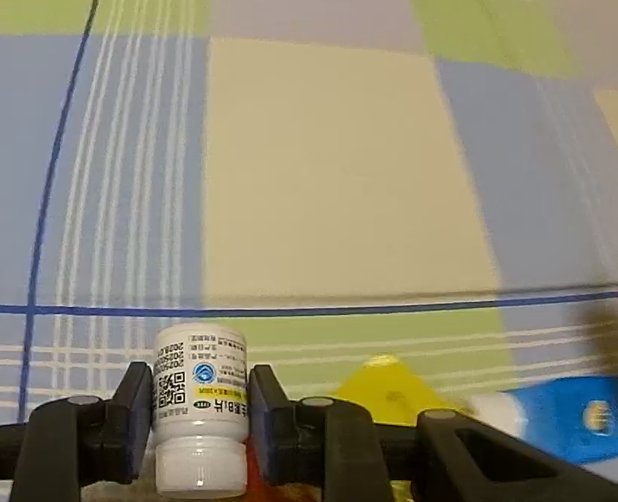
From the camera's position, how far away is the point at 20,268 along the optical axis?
216 millimetres

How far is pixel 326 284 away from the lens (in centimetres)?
25.1

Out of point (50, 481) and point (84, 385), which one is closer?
point (50, 481)

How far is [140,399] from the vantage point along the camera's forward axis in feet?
0.403

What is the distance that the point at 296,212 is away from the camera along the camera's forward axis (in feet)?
0.872

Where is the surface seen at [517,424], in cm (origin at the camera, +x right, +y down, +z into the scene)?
(8.7, 6.9, 21.2)

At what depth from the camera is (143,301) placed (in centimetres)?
22.5

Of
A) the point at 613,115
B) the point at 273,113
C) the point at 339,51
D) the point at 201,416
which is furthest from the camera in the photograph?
the point at 613,115

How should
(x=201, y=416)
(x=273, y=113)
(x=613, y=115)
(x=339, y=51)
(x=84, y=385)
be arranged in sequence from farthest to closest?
(x=613, y=115), (x=339, y=51), (x=273, y=113), (x=84, y=385), (x=201, y=416)

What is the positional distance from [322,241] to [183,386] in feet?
0.447

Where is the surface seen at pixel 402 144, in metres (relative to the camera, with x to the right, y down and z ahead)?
(0.052, -0.058, 0.305)

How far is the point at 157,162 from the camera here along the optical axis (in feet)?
0.852

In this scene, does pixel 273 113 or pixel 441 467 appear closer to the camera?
pixel 441 467

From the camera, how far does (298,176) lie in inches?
10.89

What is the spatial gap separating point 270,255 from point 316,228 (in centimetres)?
2.7

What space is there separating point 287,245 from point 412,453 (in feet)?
0.533

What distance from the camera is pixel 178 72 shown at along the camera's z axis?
0.959ft

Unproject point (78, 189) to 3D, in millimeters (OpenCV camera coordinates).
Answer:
(-104, -28, 242)

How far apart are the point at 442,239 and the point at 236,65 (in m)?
0.148

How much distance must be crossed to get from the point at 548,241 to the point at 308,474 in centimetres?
24.1

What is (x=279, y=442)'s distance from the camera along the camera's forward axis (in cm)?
10.6

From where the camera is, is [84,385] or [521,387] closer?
[84,385]

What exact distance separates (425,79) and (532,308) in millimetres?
156
